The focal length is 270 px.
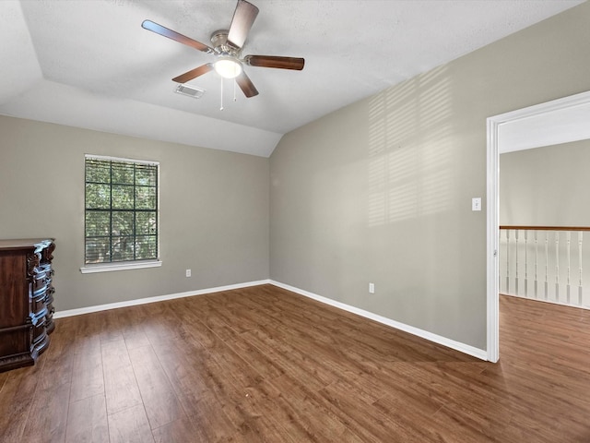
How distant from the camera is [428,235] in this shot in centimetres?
281

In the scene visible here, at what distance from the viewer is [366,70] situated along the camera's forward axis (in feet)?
9.02

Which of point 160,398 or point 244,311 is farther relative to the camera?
point 244,311

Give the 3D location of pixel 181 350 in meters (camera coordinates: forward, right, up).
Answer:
(2.55, -1.08, -1.21)

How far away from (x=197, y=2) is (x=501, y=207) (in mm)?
5612

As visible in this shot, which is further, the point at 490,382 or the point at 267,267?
the point at 267,267

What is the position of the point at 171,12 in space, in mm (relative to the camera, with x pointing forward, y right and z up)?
(1935, -887, 1494)

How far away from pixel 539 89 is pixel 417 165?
108 cm

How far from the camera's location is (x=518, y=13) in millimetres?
1981

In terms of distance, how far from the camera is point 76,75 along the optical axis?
9.15 ft

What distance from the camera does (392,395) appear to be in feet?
6.18

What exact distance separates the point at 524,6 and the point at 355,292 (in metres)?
3.06

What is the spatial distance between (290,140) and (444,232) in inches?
117

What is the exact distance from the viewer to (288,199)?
189 inches

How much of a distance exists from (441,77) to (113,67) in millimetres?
3221

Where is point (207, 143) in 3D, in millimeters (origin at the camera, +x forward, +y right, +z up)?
(4500, -1450, 1297)

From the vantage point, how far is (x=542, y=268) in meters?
4.26

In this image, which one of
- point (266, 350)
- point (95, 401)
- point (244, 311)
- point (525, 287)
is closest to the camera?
point (95, 401)

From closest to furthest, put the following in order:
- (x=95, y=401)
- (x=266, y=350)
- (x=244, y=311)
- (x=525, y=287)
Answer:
(x=95, y=401), (x=266, y=350), (x=244, y=311), (x=525, y=287)

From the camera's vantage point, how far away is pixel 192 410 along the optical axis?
1.75 m

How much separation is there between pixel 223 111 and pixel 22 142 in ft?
7.93

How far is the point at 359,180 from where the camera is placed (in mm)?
3514

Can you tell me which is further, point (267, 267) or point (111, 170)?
point (267, 267)
